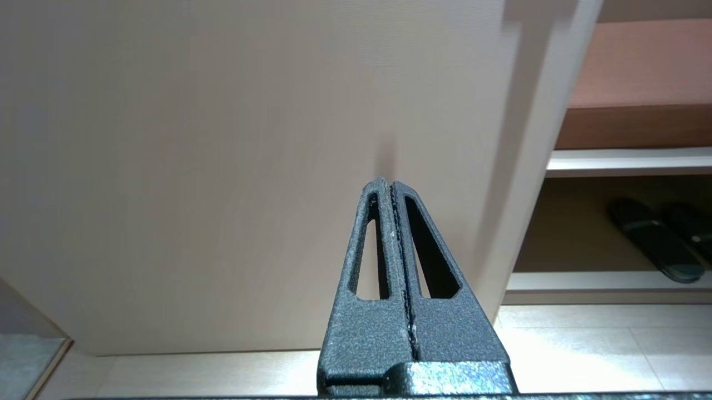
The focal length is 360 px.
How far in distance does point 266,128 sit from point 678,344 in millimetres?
999

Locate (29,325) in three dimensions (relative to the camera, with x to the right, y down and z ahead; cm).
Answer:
(-77.4, 29.1, 86.3)

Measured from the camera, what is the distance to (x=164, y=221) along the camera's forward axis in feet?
1.890

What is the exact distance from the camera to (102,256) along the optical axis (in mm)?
632

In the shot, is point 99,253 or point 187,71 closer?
point 187,71

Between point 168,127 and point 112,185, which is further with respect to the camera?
point 112,185

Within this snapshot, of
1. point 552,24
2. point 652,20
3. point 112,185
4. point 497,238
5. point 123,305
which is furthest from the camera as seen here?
point 652,20

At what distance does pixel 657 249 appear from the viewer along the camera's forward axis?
0.880 m

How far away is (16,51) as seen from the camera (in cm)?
40.6

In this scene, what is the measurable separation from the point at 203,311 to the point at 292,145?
18.00 inches

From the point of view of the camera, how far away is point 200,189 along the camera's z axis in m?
0.532

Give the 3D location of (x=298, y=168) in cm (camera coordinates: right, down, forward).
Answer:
(-7.8, -5.0, 50.7)

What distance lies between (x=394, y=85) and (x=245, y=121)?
0.191 m

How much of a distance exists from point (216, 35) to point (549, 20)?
360mm

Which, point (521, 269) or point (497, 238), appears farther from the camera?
point (521, 269)

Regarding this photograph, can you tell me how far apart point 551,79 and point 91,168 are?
617mm

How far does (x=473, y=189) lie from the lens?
0.532 m

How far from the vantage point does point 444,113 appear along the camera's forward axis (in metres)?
0.453

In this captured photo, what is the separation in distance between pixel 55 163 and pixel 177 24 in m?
0.290

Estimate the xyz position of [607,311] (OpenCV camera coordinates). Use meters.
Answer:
(0.616, 0.263, 0.866)

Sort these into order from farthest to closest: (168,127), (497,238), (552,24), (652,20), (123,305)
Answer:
1. (652,20)
2. (123,305)
3. (497,238)
4. (168,127)
5. (552,24)

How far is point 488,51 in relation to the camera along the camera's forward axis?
40.4 cm

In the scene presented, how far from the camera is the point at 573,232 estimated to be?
0.965 m
